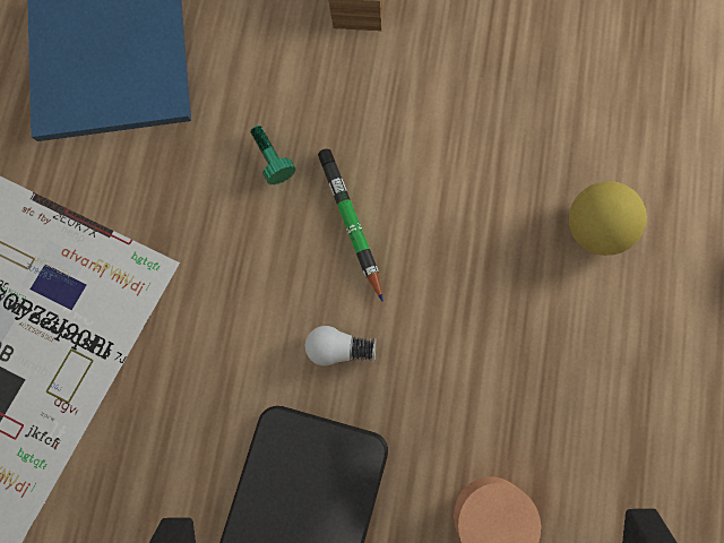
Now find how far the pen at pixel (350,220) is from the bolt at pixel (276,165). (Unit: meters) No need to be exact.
0.05 m
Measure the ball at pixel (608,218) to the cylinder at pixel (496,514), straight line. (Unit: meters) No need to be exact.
0.17 m
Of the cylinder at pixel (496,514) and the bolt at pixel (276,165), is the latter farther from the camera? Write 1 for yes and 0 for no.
1
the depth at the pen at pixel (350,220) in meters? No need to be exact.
0.38 m
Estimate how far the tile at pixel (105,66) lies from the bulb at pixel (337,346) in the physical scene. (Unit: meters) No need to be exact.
0.24 m
